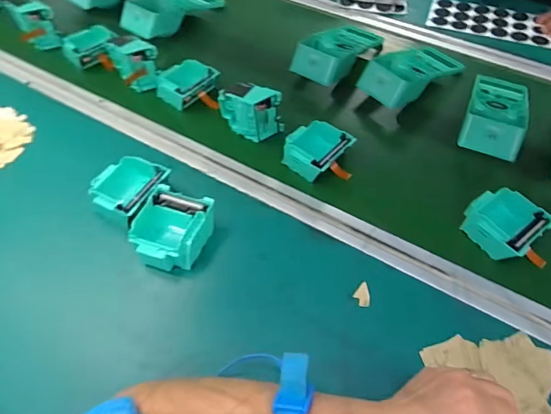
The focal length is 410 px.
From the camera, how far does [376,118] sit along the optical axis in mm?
616

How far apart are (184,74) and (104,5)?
0.301 m

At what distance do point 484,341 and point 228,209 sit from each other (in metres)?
0.316

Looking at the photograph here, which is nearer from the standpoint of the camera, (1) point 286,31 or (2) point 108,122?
(2) point 108,122

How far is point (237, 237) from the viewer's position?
500 millimetres

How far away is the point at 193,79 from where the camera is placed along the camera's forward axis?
0.625 m

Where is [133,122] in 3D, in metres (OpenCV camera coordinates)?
(-0.204, -0.128, 0.630)

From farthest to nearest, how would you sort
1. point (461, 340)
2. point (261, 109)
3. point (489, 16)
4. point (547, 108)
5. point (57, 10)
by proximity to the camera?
1. point (57, 10)
2. point (489, 16)
3. point (547, 108)
4. point (261, 109)
5. point (461, 340)

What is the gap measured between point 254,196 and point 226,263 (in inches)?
3.54

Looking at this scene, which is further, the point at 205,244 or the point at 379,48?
the point at 379,48

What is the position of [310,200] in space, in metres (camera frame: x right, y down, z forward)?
(0.047, -0.009, 0.519)

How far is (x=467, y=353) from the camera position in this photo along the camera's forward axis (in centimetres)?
39.4

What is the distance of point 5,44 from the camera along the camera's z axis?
1.022 meters

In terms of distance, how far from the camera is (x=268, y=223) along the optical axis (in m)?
0.509

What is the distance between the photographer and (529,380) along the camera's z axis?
370mm

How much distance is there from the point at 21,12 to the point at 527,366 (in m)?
0.871

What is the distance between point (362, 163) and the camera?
0.578 m

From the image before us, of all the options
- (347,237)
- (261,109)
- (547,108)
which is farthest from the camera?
(547,108)

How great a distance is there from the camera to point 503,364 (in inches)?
15.07

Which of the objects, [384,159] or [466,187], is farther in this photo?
[384,159]

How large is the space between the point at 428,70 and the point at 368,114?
113 mm

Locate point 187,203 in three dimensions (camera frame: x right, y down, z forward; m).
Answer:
(-0.098, -0.007, 0.492)

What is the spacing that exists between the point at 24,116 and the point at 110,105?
0.377 ft
